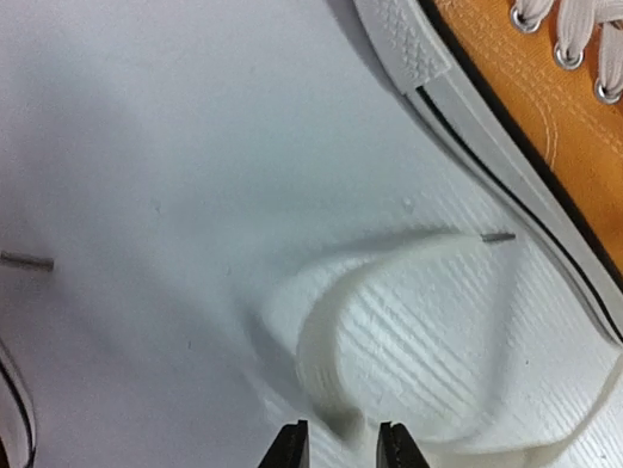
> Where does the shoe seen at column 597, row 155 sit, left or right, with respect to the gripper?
right
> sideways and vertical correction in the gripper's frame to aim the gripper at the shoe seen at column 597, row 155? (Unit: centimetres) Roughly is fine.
right by 8, up by 6
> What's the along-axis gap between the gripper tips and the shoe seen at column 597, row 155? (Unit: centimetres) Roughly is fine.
5
